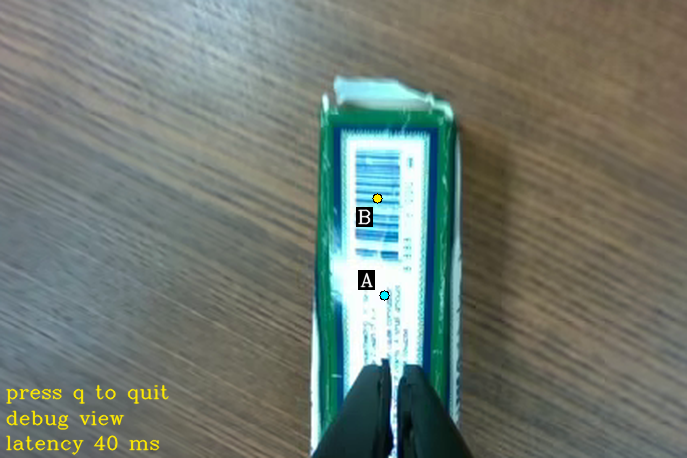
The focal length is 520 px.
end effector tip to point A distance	20 millimetres.
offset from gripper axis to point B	3 millimetres left; 27 millimetres up.
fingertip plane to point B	24 millimetres.
